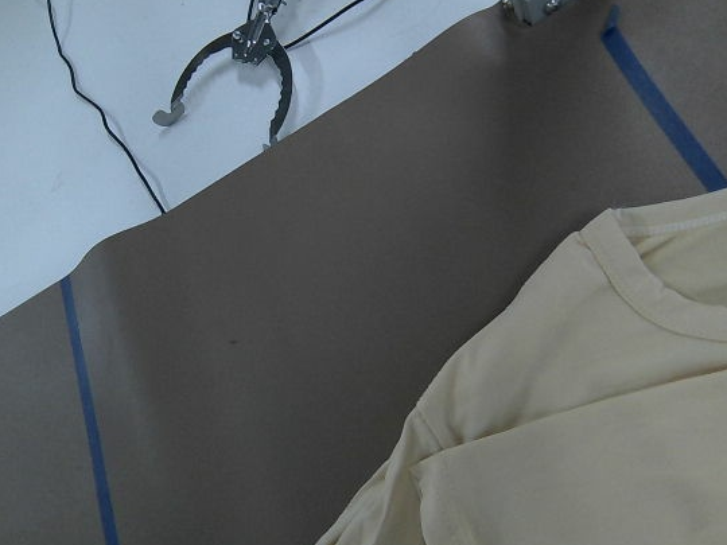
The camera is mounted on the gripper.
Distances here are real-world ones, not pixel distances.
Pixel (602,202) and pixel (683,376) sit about 96mm from each other.
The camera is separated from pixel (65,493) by 409mm.
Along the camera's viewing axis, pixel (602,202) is 332mm out.
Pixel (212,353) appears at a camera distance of 398mm.
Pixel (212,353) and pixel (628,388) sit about 244mm from each other.
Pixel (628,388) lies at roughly 302mm from the camera.
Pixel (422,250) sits 363mm from the camera.
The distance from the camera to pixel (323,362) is 366mm.
